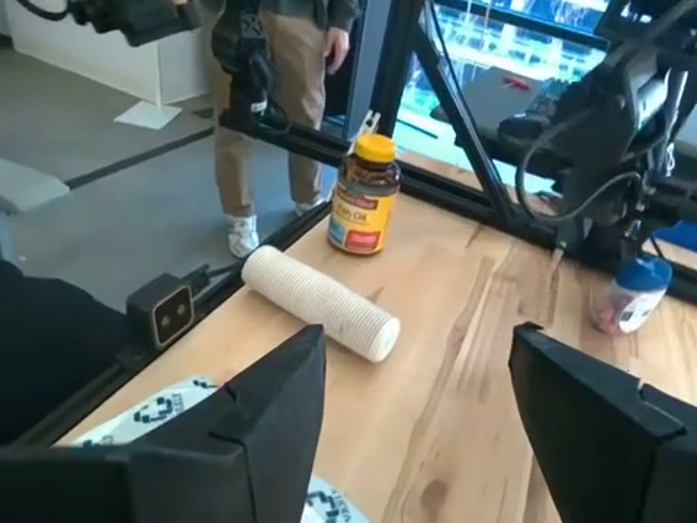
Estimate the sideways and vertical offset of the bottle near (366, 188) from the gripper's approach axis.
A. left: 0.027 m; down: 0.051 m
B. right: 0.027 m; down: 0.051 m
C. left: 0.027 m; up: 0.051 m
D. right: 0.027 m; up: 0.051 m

A. left: 0.027 m; down: 0.051 m

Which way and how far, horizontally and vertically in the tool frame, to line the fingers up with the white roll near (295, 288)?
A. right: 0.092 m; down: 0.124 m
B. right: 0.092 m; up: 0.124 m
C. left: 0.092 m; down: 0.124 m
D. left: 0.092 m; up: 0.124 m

C. left: 0.092 m; down: 0.124 m

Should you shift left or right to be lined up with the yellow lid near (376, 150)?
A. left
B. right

A. left

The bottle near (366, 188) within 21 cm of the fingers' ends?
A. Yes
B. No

B. No

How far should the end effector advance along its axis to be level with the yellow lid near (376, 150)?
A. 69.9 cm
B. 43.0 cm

B. 43.0 cm

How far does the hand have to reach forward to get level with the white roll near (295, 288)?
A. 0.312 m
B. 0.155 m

A. 0.312 m

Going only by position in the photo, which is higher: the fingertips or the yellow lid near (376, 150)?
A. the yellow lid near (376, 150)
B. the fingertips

A. the yellow lid near (376, 150)

